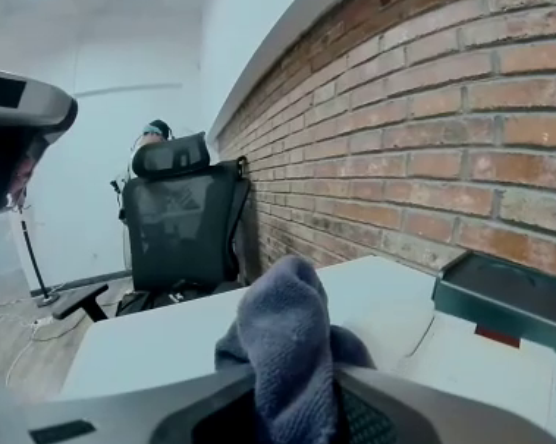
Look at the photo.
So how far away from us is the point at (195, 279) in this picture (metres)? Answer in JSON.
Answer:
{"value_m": 0.843}
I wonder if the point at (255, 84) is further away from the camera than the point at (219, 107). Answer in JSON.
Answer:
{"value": false}
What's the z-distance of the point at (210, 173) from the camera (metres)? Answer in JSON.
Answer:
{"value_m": 0.874}
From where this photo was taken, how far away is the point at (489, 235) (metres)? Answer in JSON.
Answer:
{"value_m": 0.268}
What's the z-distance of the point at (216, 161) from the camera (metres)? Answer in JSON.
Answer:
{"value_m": 2.570}
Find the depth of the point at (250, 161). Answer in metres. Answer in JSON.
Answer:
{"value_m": 1.411}
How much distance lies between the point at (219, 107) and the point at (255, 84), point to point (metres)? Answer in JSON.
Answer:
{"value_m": 0.472}
